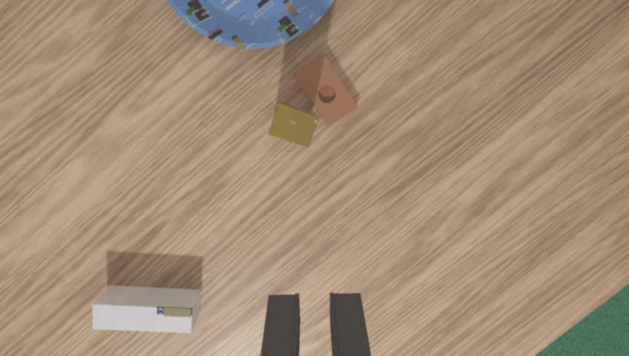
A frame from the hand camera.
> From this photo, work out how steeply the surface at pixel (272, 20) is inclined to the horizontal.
28°
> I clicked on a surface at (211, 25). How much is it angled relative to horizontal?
32°
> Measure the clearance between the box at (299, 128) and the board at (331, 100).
0.5 cm
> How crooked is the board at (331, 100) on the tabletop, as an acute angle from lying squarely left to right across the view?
57°
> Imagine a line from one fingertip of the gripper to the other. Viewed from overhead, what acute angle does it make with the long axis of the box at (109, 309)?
6°
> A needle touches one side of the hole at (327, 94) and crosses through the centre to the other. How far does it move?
1.8 cm
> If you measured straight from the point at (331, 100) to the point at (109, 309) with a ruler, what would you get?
31.0 cm
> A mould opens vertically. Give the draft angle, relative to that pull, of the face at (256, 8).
90°
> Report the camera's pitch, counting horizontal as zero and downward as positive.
79°
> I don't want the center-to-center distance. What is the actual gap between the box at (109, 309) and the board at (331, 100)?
23.0 cm
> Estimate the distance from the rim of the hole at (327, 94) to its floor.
0.6 cm
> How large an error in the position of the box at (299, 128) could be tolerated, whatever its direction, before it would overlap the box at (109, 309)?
20.0 cm
